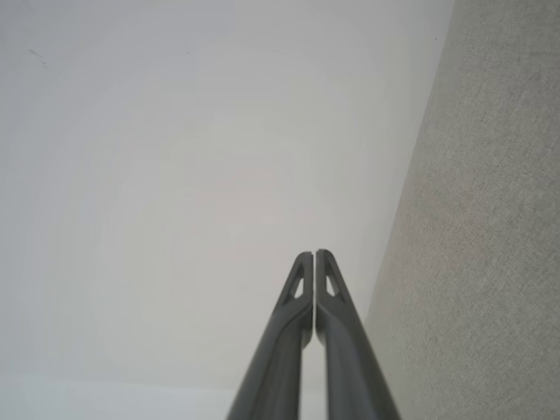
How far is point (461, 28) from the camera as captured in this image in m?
0.26

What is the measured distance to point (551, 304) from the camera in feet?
0.45

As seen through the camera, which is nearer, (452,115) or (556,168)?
(556,168)

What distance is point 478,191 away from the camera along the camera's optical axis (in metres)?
0.20

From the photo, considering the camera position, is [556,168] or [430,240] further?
[430,240]

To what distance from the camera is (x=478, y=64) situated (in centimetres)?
22.3

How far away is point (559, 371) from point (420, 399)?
0.18 meters

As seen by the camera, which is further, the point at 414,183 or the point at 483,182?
the point at 414,183

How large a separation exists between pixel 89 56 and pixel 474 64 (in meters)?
0.48

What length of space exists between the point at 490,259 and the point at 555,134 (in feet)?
0.29

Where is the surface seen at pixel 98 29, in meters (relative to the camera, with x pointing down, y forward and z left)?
(-0.246, 0.407, 0.246)

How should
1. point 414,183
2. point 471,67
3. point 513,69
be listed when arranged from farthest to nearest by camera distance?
point 414,183, point 471,67, point 513,69

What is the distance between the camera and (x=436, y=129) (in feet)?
0.95

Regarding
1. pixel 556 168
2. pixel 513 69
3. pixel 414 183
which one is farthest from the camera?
pixel 414 183

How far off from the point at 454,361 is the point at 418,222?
0.472 ft

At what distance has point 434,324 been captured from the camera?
258 mm

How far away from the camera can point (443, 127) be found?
0.28 metres

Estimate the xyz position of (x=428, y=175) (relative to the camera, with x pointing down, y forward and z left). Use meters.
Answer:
(-0.038, 0.298, -0.161)

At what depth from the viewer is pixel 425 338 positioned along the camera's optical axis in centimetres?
27.3

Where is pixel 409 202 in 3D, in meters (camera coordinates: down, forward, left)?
(-0.009, 0.350, -0.164)

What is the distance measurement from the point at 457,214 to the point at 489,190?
0.04 meters

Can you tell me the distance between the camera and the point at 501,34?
19.3 cm
